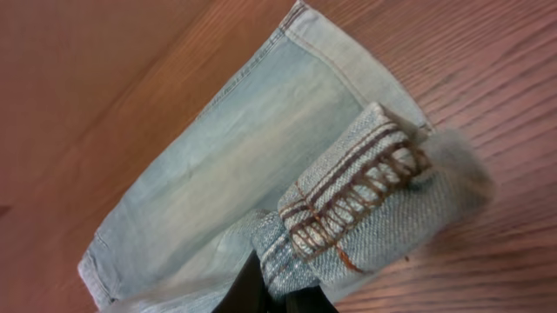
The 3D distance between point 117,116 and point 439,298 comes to 50.7 cm.
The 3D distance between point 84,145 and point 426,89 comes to 57.6 cm.
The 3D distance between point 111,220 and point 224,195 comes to 25.1 cm.
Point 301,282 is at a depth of 6.5 cm.
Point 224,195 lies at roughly 32.9 cm from the camera.
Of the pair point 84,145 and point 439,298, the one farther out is point 84,145.
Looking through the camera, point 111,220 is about 45.6 cm away.
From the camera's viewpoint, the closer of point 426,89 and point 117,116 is point 426,89.
